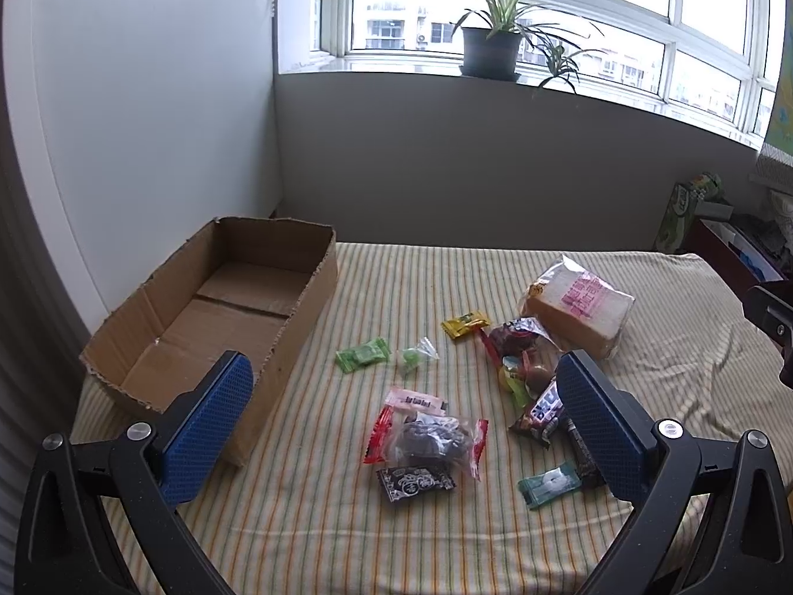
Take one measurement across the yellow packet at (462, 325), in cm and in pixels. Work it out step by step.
Physical span ≈ 4.5 cm
Opposite edges: (445, 331), (487, 317)
Span in pixels = √((487 - 445)² + (331 - 317)²) = 44 px
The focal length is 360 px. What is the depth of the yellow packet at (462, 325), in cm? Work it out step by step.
Distance from the camera = focal length × physical span / span in pixels = 360 × 4.5 / 44 = 36.8 cm
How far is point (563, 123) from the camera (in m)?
0.767
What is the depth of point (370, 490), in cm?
20.7
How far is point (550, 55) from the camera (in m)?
0.569
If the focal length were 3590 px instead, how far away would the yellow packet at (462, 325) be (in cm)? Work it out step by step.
Distance from the camera = focal length × physical span / span in pixels = 3590 × 4.5 / 44 = 367.2 cm
